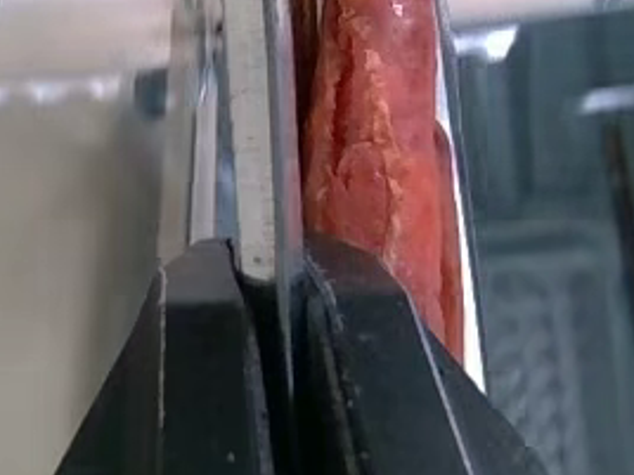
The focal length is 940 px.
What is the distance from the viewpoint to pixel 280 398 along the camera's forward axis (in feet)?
0.249

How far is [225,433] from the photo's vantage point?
6.4 cm

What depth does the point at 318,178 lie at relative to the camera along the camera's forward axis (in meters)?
0.096

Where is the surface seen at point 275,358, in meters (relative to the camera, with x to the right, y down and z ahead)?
(-0.003, 0.009, 0.075)

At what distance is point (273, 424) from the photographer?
76 millimetres

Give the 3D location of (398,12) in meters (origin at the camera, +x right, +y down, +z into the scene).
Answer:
(0.009, -0.025, 0.104)

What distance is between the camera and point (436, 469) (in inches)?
2.48

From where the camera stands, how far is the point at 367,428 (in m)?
0.065

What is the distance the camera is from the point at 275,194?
76mm

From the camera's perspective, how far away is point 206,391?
0.217 feet

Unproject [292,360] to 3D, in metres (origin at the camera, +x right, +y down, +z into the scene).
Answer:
(-0.002, 0.010, 0.076)

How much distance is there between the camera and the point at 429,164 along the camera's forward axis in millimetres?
98

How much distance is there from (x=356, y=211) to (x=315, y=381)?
0.085ft
